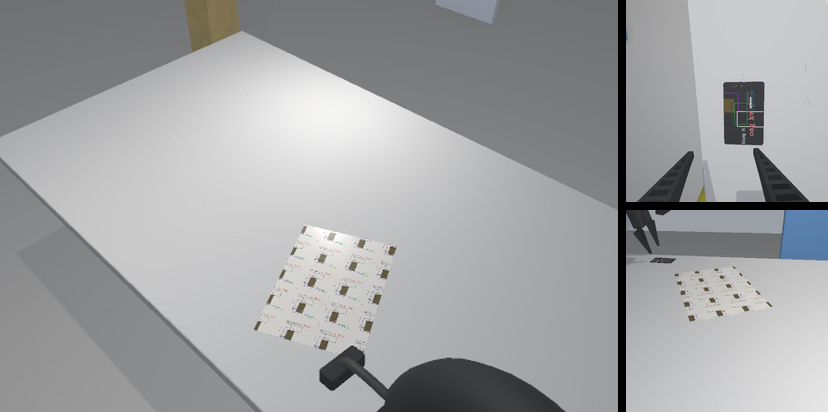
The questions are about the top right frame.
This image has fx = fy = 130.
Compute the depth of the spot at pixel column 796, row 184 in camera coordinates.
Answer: Approximately 166 mm.
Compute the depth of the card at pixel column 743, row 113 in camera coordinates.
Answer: Approximately 168 mm.
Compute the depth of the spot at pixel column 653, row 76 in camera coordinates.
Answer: Approximately 1141 mm.
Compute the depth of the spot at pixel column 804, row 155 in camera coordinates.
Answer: Approximately 162 mm.
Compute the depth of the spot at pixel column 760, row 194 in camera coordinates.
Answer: Approximately 174 mm.
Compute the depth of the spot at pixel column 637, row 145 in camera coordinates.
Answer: Approximately 1213 mm.
